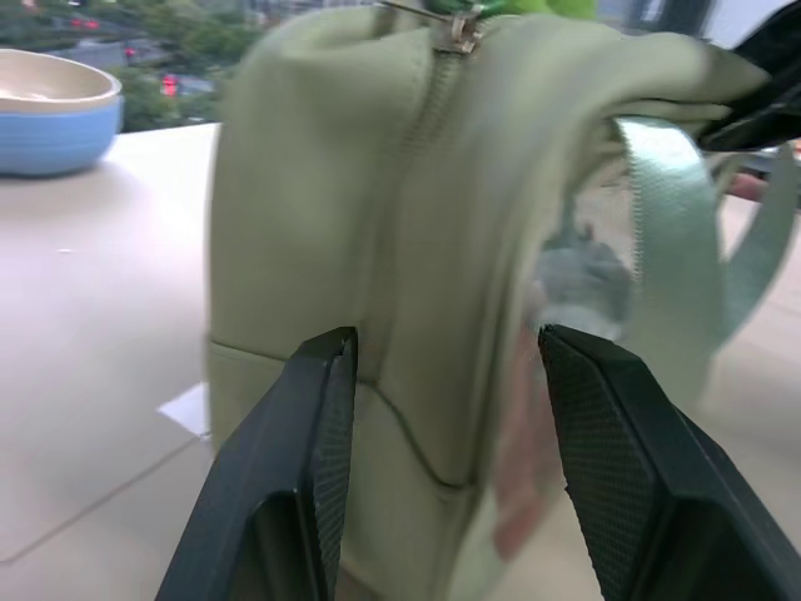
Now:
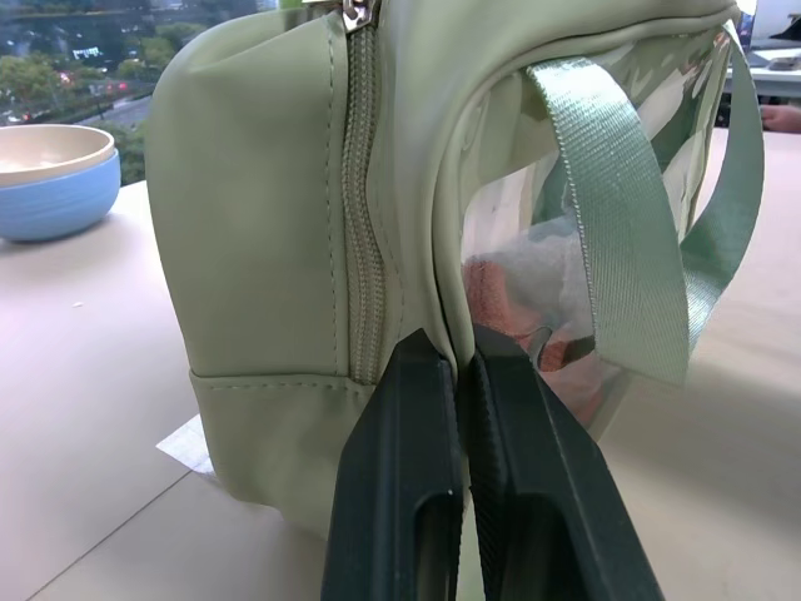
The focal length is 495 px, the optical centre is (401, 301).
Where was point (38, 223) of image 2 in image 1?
[24, 158]
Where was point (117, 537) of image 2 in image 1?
[118, 498]
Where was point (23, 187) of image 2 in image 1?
[16, 117]
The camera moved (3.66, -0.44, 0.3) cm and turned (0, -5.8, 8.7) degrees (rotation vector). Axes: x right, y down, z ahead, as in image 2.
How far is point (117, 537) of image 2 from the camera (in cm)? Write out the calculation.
In image 1: (118, 498)
Lens distortion: small
Corrected for the turn = (118, 498) rotated by (0, 5.8, -8.7) degrees = (212, 524)
Parallax in x = 212 - 117 = 95 px
Pixels from centre = 212 - 401 = -189 px
Depth = (focal length · move right - pixels from centre · move ahead) / parallax = (495 · 3.66 - (-189) · 0.3) / 95 = (1811.7 - (-56.7)) / 95 = 1868.4 / 95 = 19.7 cm
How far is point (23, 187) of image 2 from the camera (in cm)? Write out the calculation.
In image 1: (16, 117)
Lens distortion: too large to triangulate
Depth by eye ≈ 39.8 cm
